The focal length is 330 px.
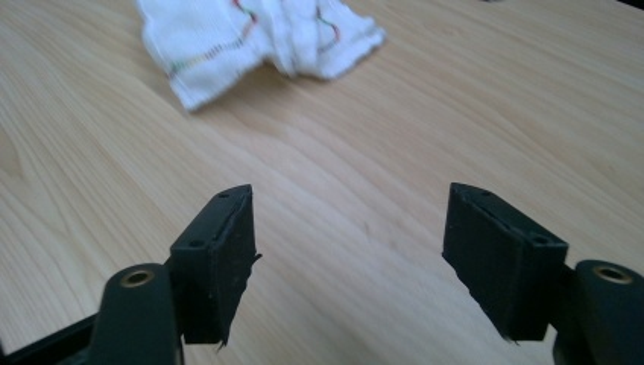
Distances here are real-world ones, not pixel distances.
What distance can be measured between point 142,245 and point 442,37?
0.267m

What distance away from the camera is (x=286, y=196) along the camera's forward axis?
17.7 cm

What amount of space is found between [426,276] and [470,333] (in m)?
0.030

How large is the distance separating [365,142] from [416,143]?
0.107 feet

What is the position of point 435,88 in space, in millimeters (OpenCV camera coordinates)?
(81, -67, 236)

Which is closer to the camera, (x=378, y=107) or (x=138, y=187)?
(x=138, y=187)

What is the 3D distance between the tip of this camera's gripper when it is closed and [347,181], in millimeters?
74

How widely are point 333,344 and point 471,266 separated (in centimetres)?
7.7

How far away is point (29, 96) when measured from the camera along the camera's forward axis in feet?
0.675

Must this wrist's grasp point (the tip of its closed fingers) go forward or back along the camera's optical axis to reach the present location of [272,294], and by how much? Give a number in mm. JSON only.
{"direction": "forward", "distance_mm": 36}

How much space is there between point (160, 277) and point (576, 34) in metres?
0.375

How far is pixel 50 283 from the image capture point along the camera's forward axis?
0.144m

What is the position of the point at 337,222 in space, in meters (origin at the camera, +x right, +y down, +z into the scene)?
(0.009, 0.021, 0.171)

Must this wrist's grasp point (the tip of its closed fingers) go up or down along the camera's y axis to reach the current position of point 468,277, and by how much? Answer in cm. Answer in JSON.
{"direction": "down", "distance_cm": 1.9}

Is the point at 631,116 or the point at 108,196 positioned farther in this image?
the point at 631,116

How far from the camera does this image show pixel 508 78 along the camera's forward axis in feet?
0.816

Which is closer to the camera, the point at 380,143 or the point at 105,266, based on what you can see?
the point at 105,266

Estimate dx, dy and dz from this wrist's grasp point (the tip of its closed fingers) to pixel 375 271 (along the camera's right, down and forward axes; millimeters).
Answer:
(17, 36, 45)

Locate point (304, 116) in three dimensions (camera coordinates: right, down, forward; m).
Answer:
(-0.011, -0.042, 0.212)

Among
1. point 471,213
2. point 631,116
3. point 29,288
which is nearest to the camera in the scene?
point 471,213

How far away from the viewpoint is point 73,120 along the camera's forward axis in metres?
0.197

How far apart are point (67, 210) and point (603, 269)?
0.684 feet

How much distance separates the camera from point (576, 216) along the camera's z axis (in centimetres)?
18.2

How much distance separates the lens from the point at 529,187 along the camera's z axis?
0.192 metres

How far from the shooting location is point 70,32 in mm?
245

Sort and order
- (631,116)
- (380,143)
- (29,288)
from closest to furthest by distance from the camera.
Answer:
1. (29,288)
2. (380,143)
3. (631,116)

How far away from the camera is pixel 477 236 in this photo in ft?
0.273
